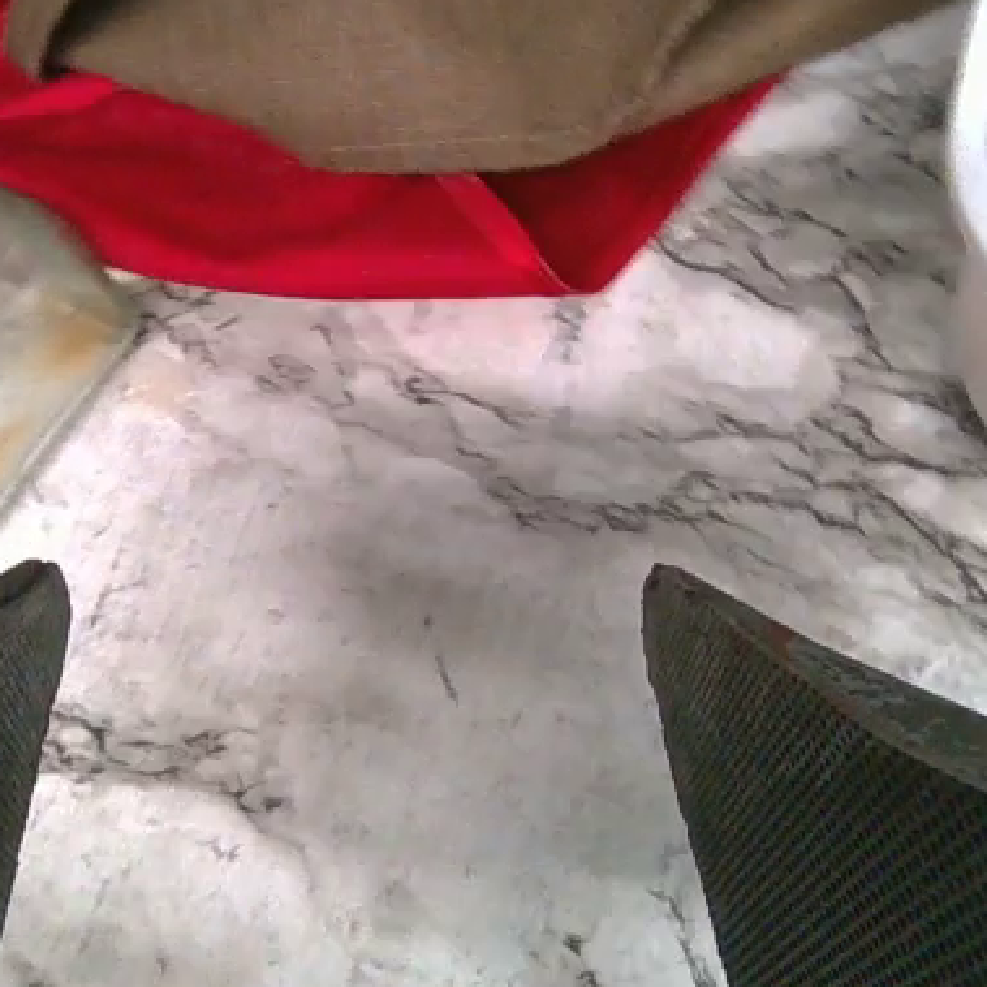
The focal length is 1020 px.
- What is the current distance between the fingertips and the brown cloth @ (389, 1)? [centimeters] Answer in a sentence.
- The separation between the fingertips and the brown cloth @ (389, 1) measures 16.3 cm.
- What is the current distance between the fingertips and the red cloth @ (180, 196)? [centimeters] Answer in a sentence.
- The separation between the fingertips and the red cloth @ (180, 196) measures 15.6 cm.
